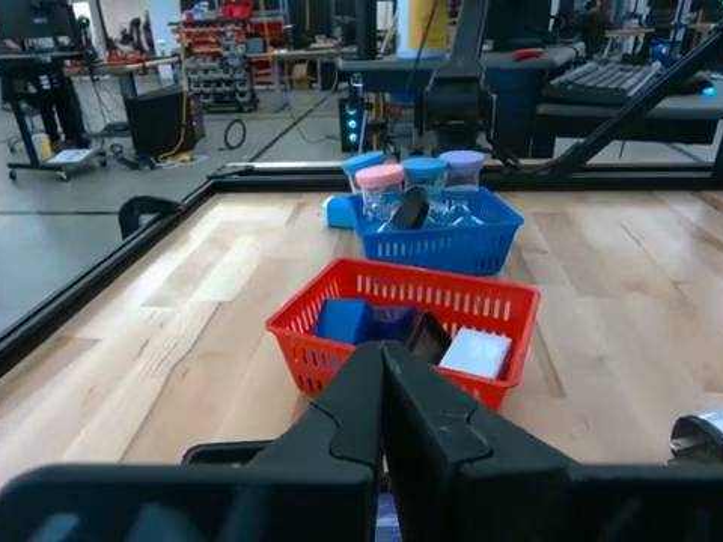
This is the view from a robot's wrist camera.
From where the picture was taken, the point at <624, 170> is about 28.1 inches away.
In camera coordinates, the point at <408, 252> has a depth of 17.6 inches.
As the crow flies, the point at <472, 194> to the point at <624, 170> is 13.7 inches.
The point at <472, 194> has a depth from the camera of 19.5 inches.
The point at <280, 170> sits 30.7 inches from the camera.
